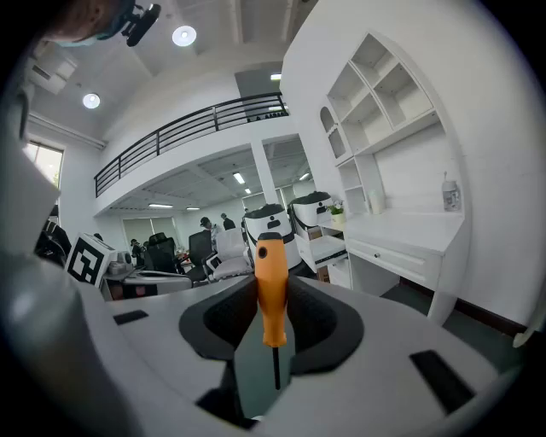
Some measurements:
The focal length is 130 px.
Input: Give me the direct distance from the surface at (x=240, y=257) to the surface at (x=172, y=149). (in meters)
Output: ~2.54 meters
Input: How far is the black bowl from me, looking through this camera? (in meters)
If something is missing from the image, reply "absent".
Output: absent
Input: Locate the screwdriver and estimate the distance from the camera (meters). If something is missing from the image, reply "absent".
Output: (x=272, y=300), 0.10 meters
